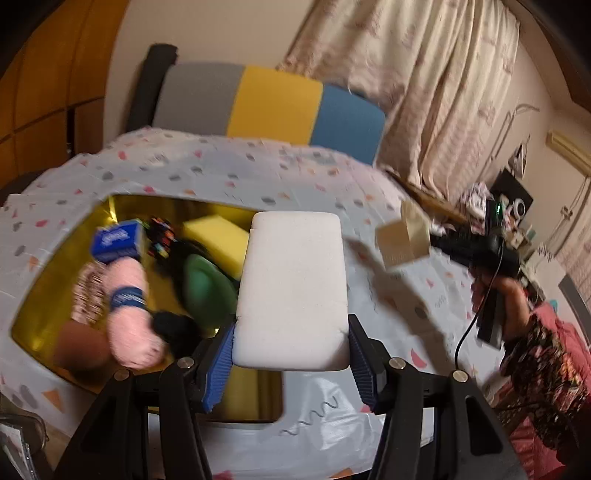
Find the depth of the cloth at pixel (x=403, y=240). [centimeters]
=> 35.4 cm
Find a white foam sponge and give the pixel.
=> (x=294, y=288)
Locate the yellow sponge and estimate the distance from the camera (centimeters).
=> (x=218, y=236), 27.3 cm
Checking: how far is pixel (x=168, y=90) from my camera right now (centimeters)?
=> 72.1 cm
Find a blue packet. Give the pixel, then the depth in centimeters.
=> (x=116, y=240), 22.8 cm
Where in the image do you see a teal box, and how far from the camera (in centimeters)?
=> not visible
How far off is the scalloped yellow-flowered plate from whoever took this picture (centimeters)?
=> not visible
